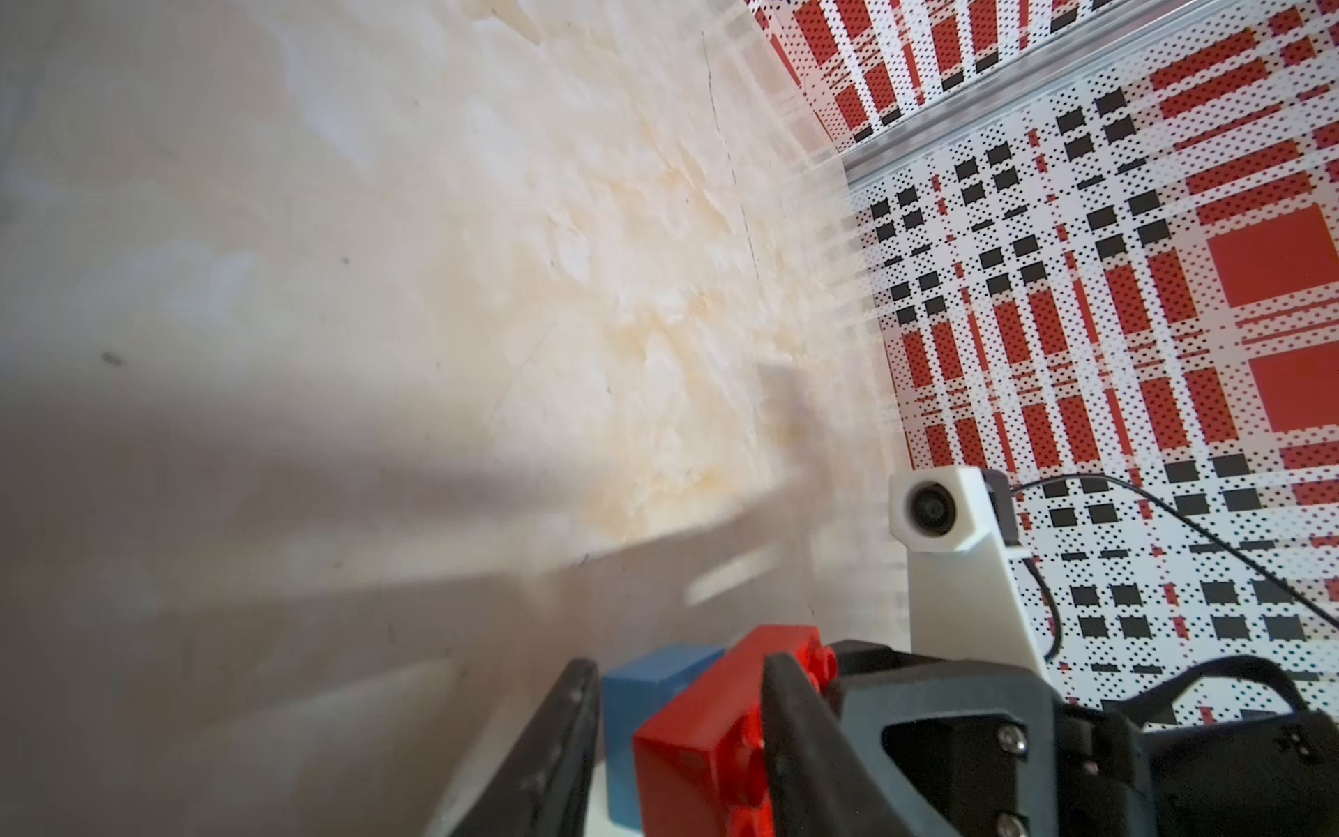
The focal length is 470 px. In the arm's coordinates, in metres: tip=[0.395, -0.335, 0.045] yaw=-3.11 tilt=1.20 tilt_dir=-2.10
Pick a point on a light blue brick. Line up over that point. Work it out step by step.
Light blue brick: at (653, 678)
Spot straight below the gripper: (564, 676)
Error right in the picture ≈ 0.019 m
Error up in the picture ≈ -0.001 m
Picture right, in the arm's axes = (cos(yaw), sin(yaw)) = (cos(-3.11), sin(-3.11)) = (-1.000, -0.032)
Picture up, in the arm's axes = (-sin(yaw), cos(yaw)) = (0.032, -1.000)
Move = error right * picture right + error up * picture up = 0.019 * (-1.000, -0.032) + (-0.001) * (0.032, -1.000) = (-0.019, 0.000) m
Target = tip + move = (0.395, -0.335) + (-0.019, 0.000) = (0.376, -0.335) m
Length of the move = sqrt((-0.019)^2 + 0.000^2) = 0.019 m
Lined up before the move (within 0.02 m)? 0.019 < 0.02, so yes
